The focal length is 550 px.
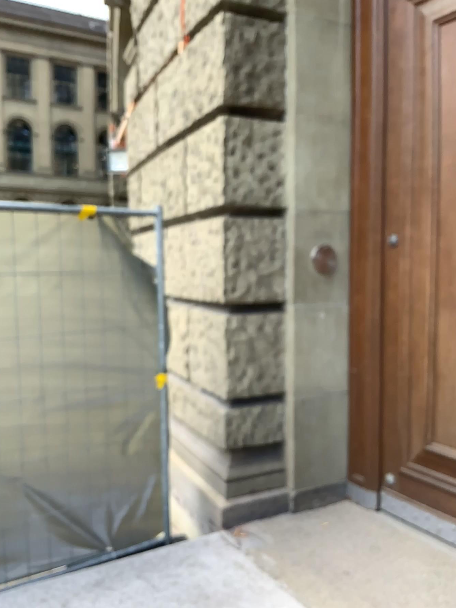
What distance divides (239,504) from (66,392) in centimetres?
110

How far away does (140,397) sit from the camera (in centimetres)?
309

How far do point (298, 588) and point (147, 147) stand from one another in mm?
3033

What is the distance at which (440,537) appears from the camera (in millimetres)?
2677

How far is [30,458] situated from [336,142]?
93.6 inches

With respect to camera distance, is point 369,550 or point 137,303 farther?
point 137,303

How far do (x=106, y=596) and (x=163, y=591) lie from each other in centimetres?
23

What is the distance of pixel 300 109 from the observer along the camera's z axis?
2.98 metres

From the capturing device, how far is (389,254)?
2905 mm

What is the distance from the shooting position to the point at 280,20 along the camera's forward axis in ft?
9.60

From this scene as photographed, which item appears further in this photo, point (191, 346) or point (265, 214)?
point (191, 346)

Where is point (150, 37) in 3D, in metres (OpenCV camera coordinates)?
(-0.57, -1.94, 4.04)

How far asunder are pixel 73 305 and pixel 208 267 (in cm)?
74

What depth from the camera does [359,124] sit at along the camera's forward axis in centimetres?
303

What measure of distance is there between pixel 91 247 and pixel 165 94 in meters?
1.37

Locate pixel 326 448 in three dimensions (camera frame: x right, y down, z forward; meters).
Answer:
(0.56, 0.82, 3.15)

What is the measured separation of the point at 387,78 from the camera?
9.36 feet

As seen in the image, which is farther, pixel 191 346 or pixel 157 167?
pixel 157 167

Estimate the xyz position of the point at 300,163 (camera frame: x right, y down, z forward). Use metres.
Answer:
(0.39, -0.76, 2.99)

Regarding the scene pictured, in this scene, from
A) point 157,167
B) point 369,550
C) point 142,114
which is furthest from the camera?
point 142,114

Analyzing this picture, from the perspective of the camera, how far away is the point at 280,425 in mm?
3078

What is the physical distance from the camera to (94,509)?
302cm

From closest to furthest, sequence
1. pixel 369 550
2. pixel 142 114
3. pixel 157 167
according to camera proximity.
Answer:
1. pixel 369 550
2. pixel 157 167
3. pixel 142 114
